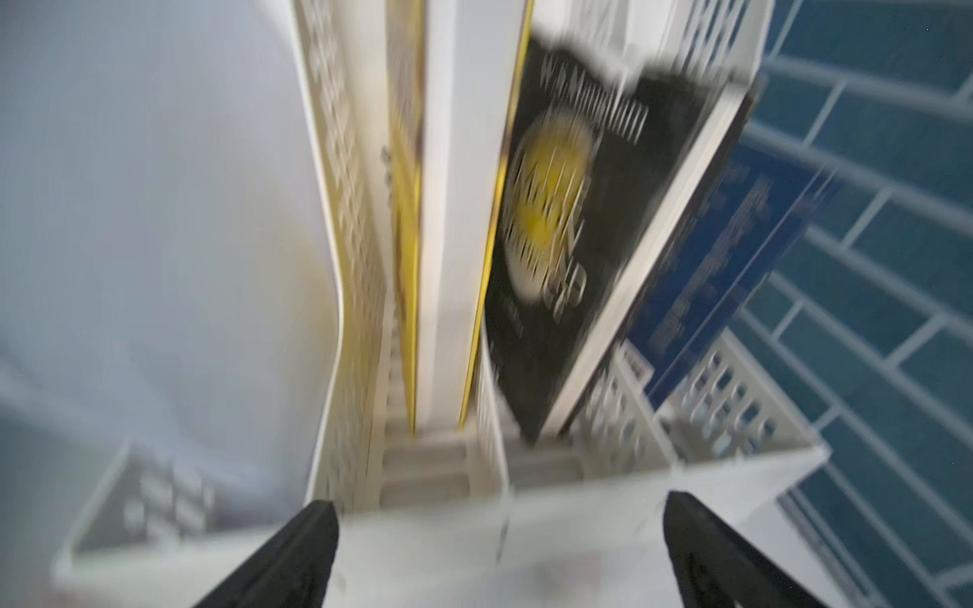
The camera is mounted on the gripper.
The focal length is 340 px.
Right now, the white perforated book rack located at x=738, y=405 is 19.4 cm from the gripper tips.
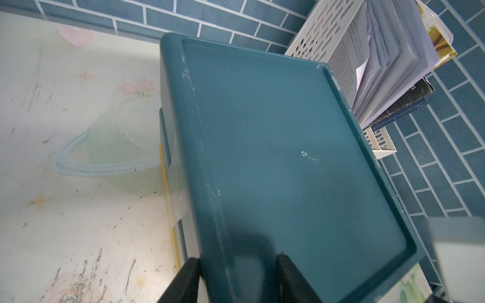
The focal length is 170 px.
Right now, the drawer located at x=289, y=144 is 8.4 cm from the gripper tips.
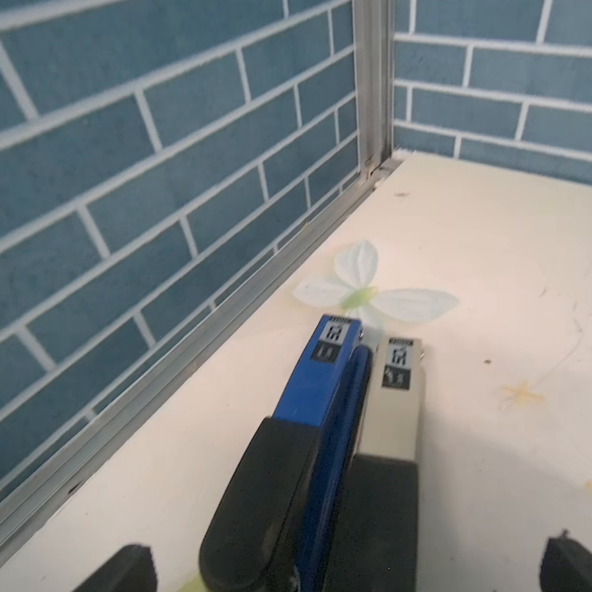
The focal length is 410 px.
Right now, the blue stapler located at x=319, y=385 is 10.6 cm from the gripper tips.
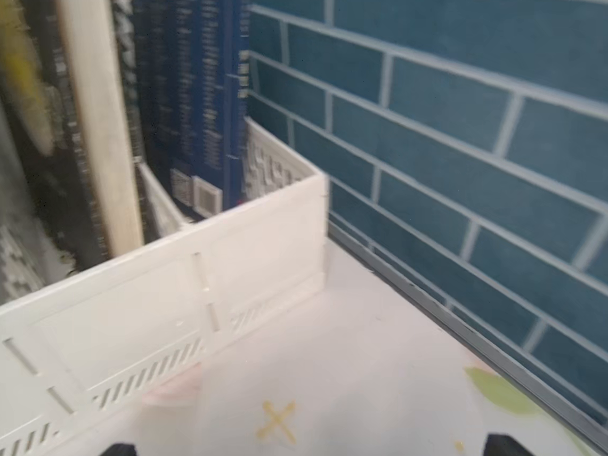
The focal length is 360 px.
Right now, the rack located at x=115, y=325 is 12.1 cm from the gripper tips.
